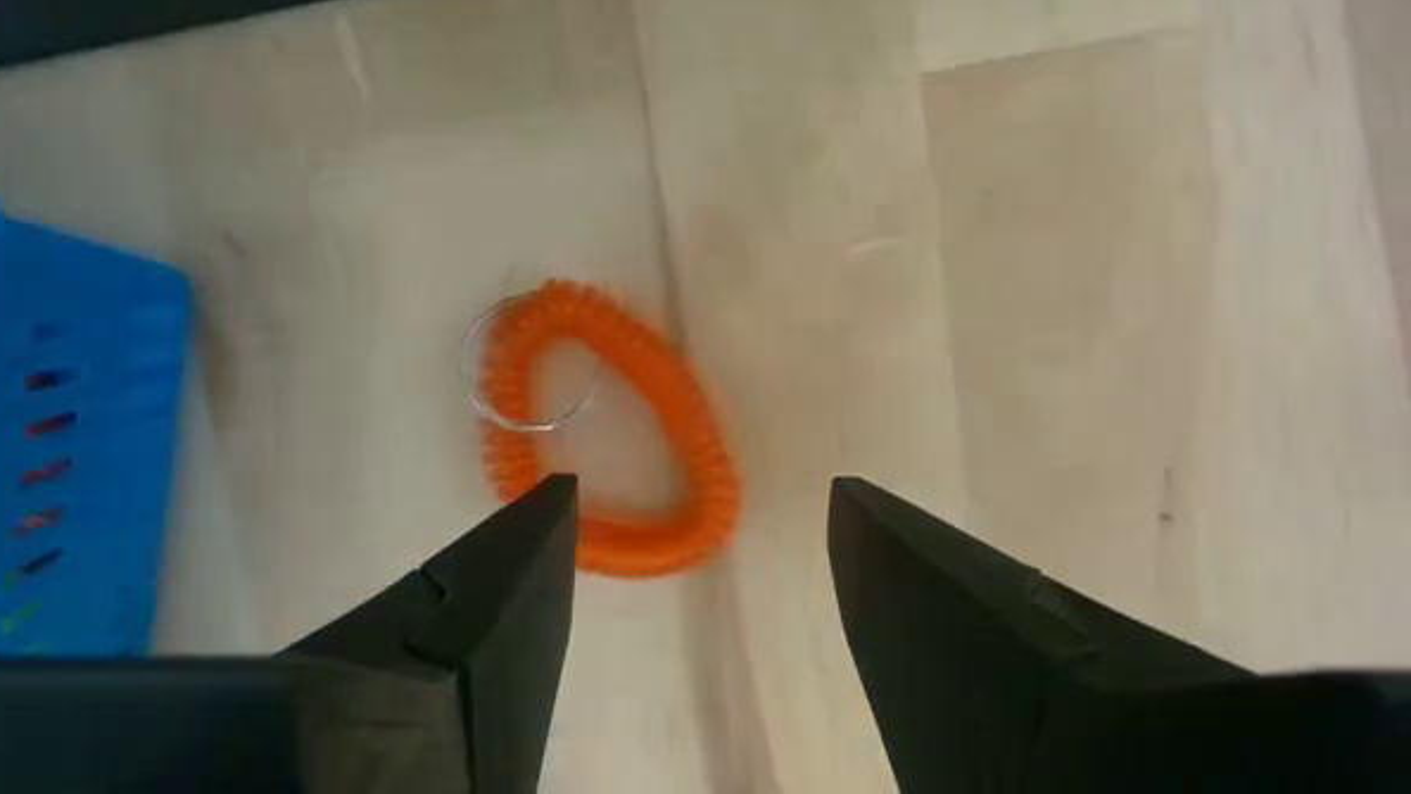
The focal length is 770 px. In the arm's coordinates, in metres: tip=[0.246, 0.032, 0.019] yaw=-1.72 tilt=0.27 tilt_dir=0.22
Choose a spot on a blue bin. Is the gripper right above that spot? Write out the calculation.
Blue bin: pixel (62, 314)
Going straight down, the gripper lands at: (722, 458)
Offset right in the picture: about -0.091 m
Offset up in the picture: about 0.026 m
Picture right, in the arm's axes = (cos(yaw), sin(yaw)) = (cos(-1.72), sin(-1.72)) = (-0.149, -0.989)
Picture up, in the arm's axes = (-sin(yaw), cos(yaw)) = (0.989, -0.149)
Move = offset right * picture right + offset up * picture up = -0.091 * (-0.149, -0.989) + 0.026 * (0.989, -0.149) = (0.039, 0.086) m
Goal = tip + move = (0.246, 0.032) + (0.039, 0.086) = (0.285, 0.118) m
Length of the move = sqrt(0.039^2 + 0.086^2) = 0.094 m
Lined up (within 0.02 m)? 0.094 >= 0.02, so no
